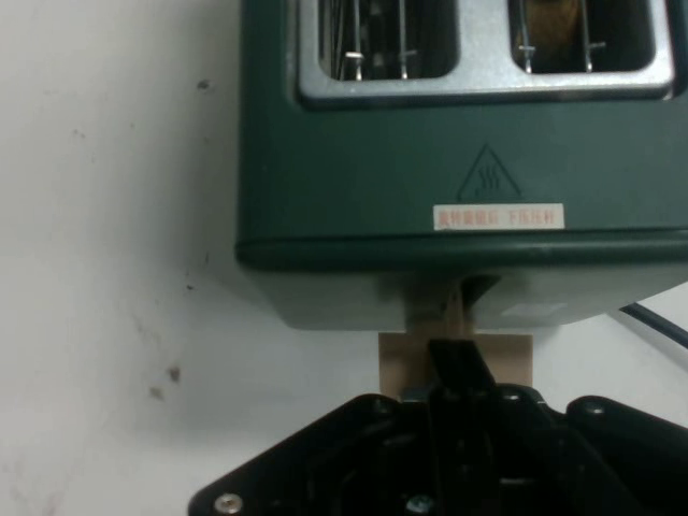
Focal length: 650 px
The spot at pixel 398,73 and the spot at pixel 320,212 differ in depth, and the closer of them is the spot at pixel 320,212.
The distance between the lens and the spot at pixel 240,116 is one hundred sixty-nine millimetres.
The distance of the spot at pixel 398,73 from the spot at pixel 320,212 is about one hundred eleven millimetres.
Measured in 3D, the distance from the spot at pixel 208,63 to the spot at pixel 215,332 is one hundred forty-two millimetres.
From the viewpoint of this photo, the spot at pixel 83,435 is three hundred six millimetres away.
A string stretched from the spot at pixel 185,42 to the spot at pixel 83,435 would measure two hundred five millimetres.
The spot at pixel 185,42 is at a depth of three hundred forty-six millimetres.
